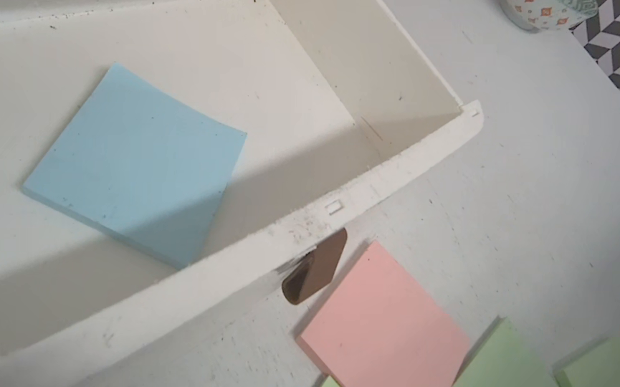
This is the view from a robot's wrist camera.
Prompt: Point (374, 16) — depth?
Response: approx. 28.4cm

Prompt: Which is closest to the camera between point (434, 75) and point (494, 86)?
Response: point (434, 75)

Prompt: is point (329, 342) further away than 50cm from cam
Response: no

